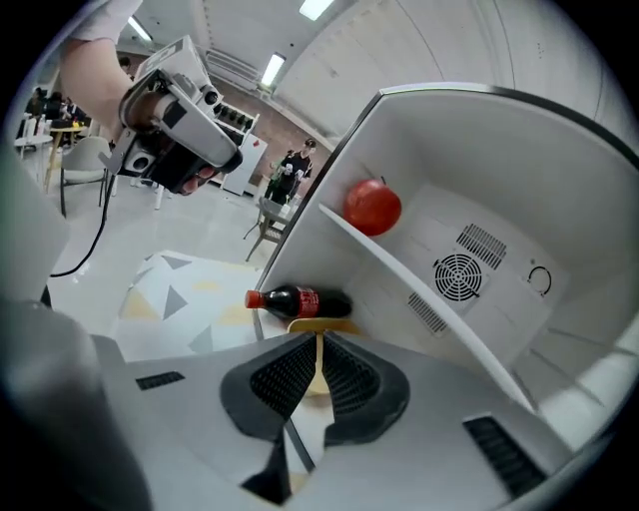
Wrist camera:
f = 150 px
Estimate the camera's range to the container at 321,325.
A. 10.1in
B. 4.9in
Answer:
A. 10.1in
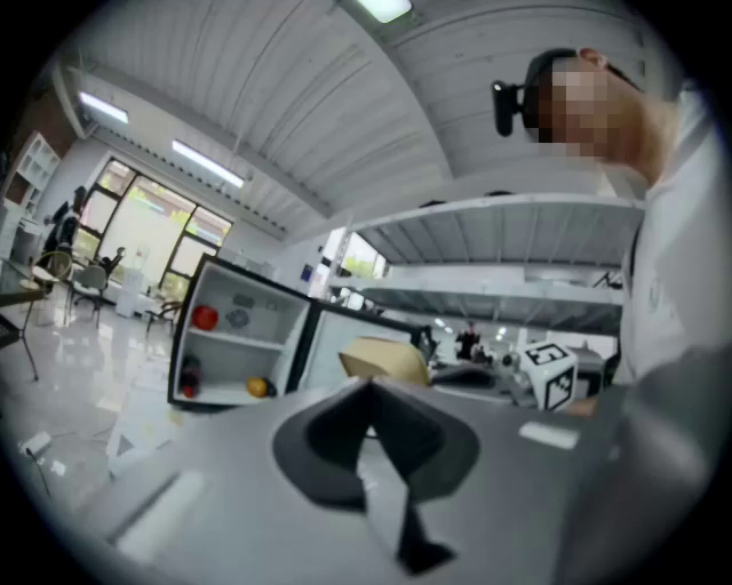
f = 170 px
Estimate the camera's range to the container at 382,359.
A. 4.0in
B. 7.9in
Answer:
B. 7.9in
